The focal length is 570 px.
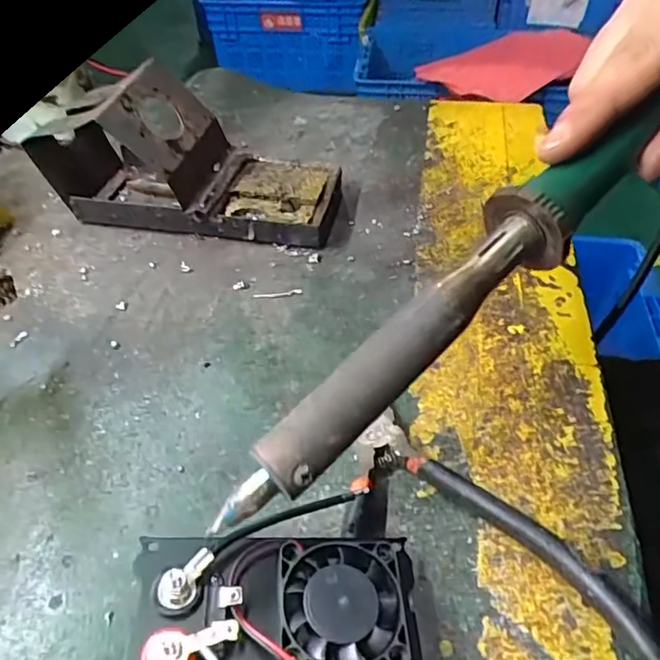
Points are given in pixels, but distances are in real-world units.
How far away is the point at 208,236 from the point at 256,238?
0.03 metres

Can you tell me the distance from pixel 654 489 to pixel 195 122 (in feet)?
1.26

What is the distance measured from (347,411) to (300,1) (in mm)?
1982

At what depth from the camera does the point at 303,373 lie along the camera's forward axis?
28.0 centimetres

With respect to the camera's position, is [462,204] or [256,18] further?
[256,18]

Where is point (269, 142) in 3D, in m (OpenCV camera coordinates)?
(-0.046, -0.144, 0.438)

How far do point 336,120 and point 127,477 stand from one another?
329 millimetres

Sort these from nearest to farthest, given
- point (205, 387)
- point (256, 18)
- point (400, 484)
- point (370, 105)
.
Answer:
point (400, 484) < point (205, 387) < point (370, 105) < point (256, 18)

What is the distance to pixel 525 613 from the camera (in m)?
0.20

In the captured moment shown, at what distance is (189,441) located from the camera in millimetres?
256

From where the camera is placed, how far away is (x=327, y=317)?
30.7 centimetres

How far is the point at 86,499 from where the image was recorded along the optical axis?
236mm

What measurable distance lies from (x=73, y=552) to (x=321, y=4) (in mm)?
1904

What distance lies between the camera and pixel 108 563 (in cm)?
21.7

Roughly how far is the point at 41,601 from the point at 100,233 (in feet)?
0.74

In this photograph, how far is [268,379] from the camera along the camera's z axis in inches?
10.93

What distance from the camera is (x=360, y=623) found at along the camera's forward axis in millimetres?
181

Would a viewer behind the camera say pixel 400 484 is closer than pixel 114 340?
Yes

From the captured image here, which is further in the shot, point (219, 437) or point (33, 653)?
point (219, 437)

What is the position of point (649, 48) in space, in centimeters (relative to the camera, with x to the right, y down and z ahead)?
(11.1, -9.8, 20.0)

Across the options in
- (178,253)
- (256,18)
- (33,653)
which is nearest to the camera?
(33,653)

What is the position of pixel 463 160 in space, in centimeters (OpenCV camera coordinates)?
(9.6, -12.2, 41.3)

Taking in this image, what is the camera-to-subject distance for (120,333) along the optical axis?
0.30 m
